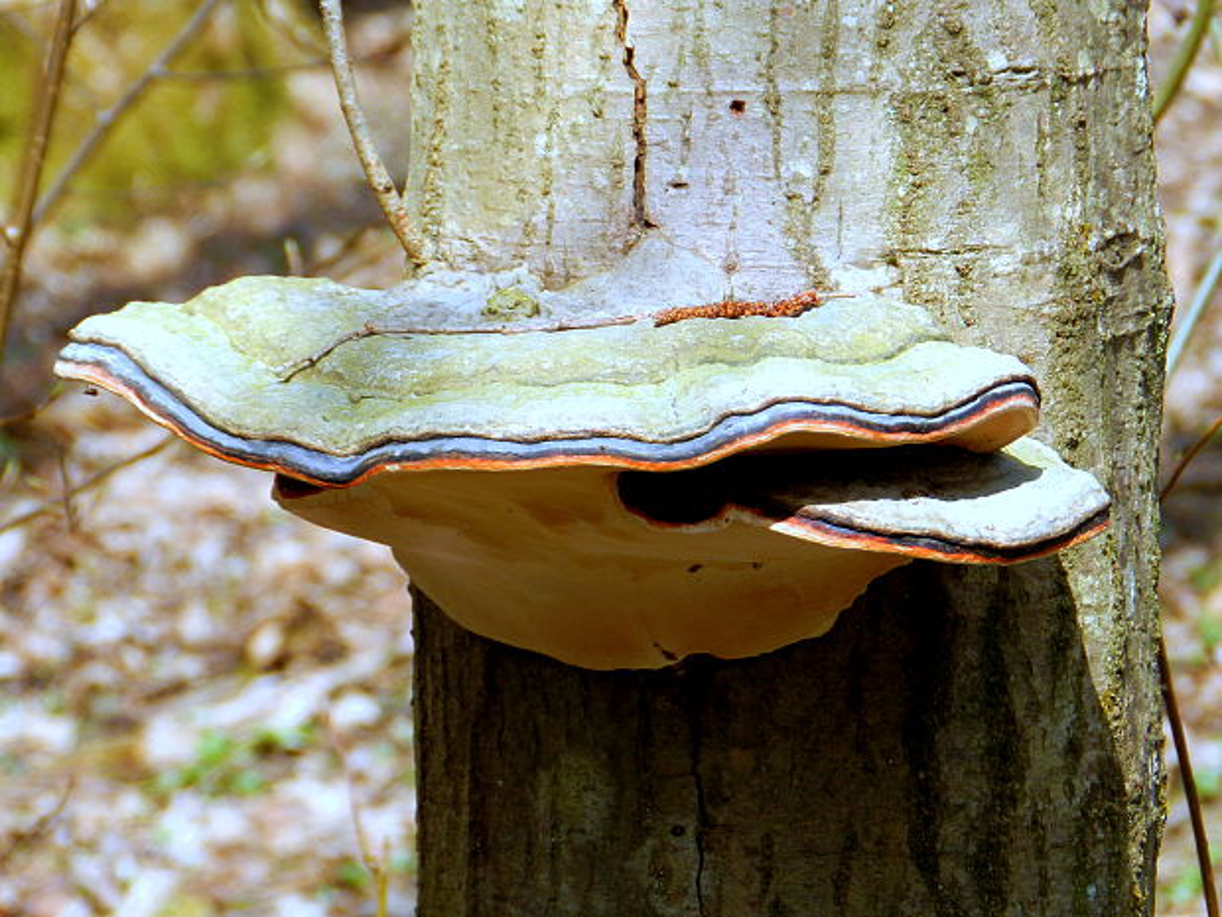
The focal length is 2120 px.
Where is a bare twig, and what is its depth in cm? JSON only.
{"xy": [576, 326], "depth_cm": 61.3}
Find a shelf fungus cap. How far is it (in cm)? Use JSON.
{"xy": [610, 446], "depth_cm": 55.1}
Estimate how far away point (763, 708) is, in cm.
70.1
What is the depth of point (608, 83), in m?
0.691
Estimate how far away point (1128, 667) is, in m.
0.716
